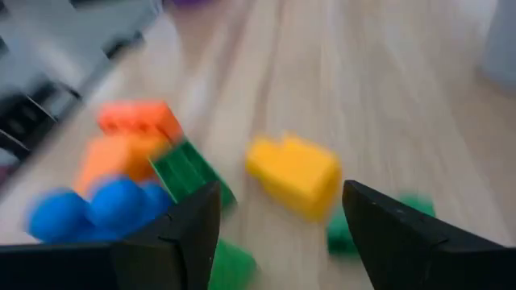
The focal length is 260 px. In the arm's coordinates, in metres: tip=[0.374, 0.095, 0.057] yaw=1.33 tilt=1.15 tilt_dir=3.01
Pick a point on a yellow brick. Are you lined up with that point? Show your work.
Yellow brick: at (294, 174)
Where the gripper would land if lowered straight down: (302, 246)
Error right in the image ≈ 0.002 m
Error up in the image ≈ 0.028 m
Image right, in the arm's axes = (cos(yaw), sin(yaw)) = (cos(1.33), sin(1.33)) = (0.238, 0.971)
Image up, in the arm's axes = (-sin(yaw), cos(yaw)) = (-0.971, 0.238)
Move = error right · image right + error up · image up = 0.002 · (0.238, 0.971) + 0.028 · (-0.971, 0.238) = (-0.027, 0.009) m
Target = tip + move = (0.374, 0.095) + (-0.027, 0.009) = (0.347, 0.104) m
Length of the move = √((-0.027)² + 0.009²) = 0.028 m
Lined up (within 0.02 m)? 0.028 ≥ 0.02, so no
